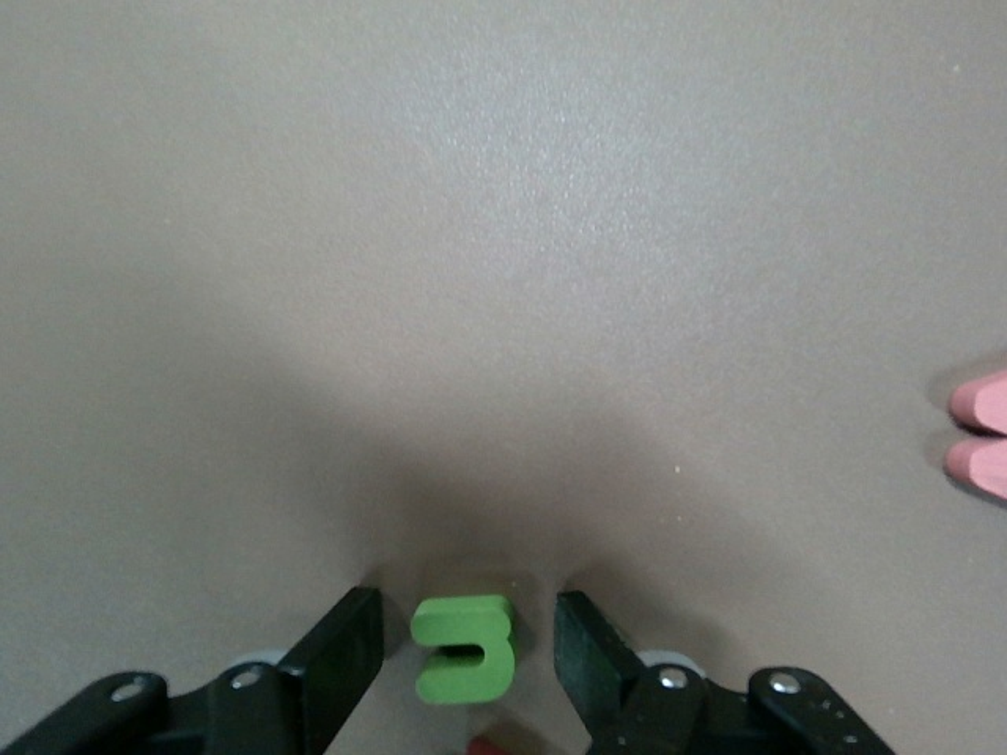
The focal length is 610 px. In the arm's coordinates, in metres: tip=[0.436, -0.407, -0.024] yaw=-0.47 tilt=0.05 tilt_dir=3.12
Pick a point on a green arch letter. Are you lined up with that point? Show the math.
Green arch letter: pixel (463, 648)
Going straight down, the gripper lands at: (470, 614)
Gap right in the image: about 0.000 m
Gap up in the image: about -0.002 m
Image right, in the arm's axes = (cos(yaw), sin(yaw)) = (cos(-0.47), sin(-0.47)) = (0.892, -0.453)
Image up, in the arm's axes = (-sin(yaw), cos(yaw)) = (0.453, 0.892)
Move = gap right * image right + gap up * image up = 0.000 * (0.892, -0.453) + (-0.002) * (0.453, 0.892) = (-0.001, -0.002) m
Goal = tip + move = (0.436, -0.407) + (-0.001, -0.002) = (0.435, -0.409) m
Distance to move = sqrt((-0.001)^2 + (-0.002)^2) = 0.002 m
Lined up (within 0.02 m)? 0.002 < 0.02, so yes
